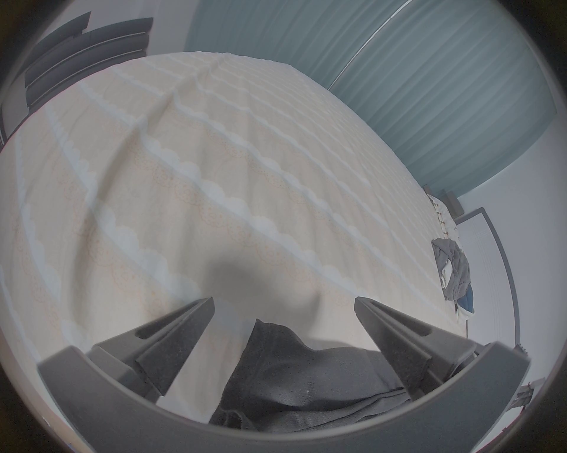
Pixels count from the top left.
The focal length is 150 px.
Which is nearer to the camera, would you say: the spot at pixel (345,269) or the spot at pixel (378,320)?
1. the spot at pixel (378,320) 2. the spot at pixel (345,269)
1
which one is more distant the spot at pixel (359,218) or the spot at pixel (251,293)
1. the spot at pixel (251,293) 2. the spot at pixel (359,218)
2
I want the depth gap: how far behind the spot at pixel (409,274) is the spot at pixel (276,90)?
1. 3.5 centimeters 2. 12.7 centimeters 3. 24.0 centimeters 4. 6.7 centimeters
4
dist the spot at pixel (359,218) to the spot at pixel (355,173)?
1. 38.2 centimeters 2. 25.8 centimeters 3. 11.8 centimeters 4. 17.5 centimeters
3
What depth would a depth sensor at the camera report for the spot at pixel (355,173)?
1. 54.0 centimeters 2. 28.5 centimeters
2
